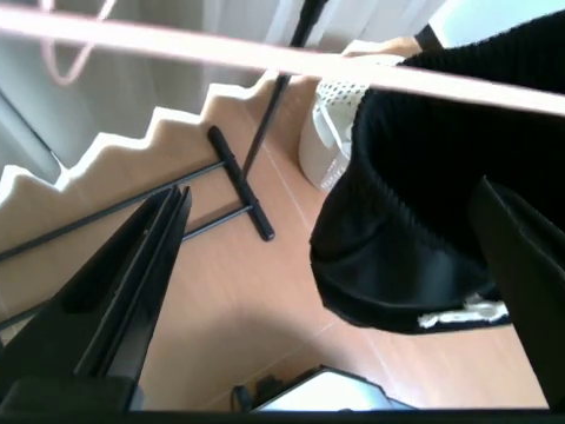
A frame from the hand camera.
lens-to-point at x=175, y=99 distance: 1184 mm
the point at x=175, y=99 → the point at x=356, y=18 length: 630 mm
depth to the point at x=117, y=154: 1193 mm
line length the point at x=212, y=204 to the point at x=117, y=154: 322 mm
